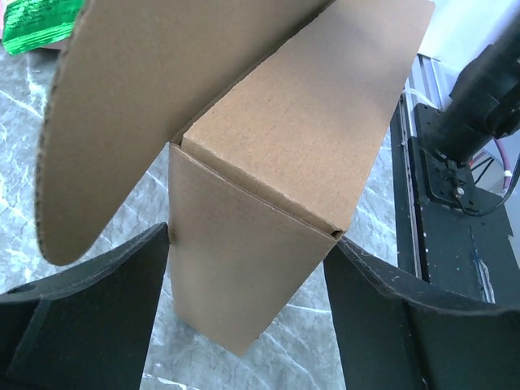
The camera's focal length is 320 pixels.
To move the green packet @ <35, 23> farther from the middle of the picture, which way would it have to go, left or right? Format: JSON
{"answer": "left"}
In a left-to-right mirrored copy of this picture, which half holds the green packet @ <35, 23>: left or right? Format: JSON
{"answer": "right"}
